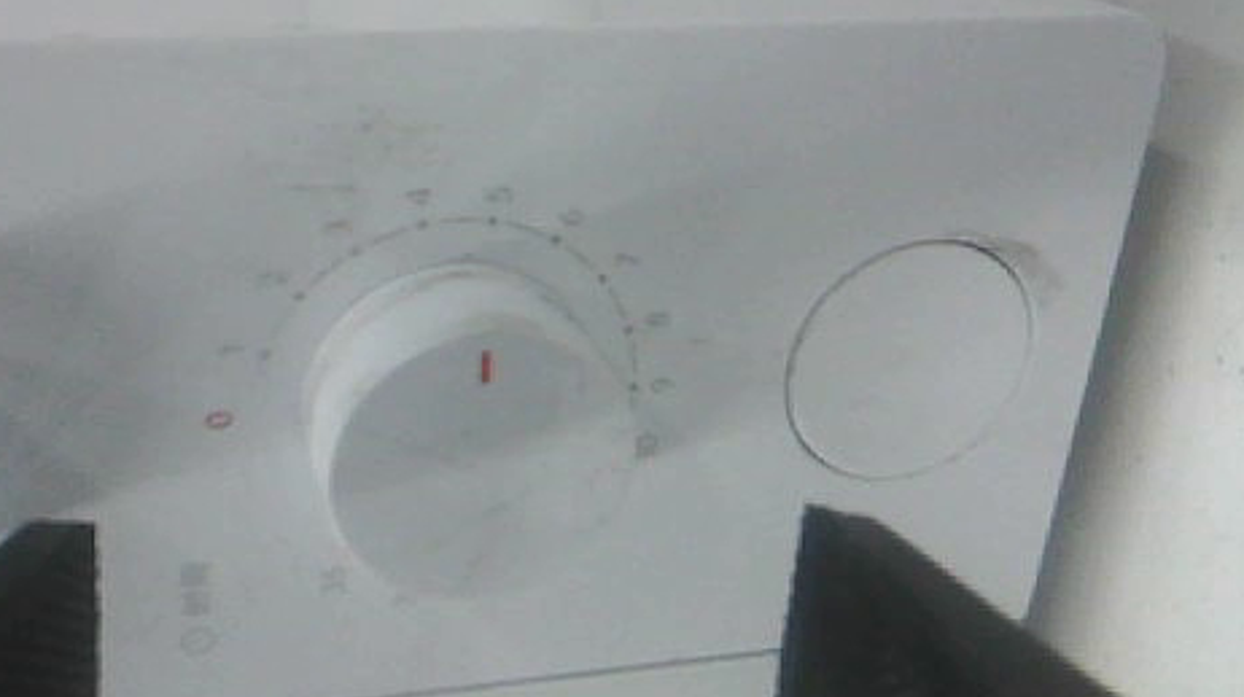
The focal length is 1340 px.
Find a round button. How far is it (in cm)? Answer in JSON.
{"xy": [472, 431], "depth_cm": 15.0}
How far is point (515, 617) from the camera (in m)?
0.184
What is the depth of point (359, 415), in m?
0.146
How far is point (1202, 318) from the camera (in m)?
0.191
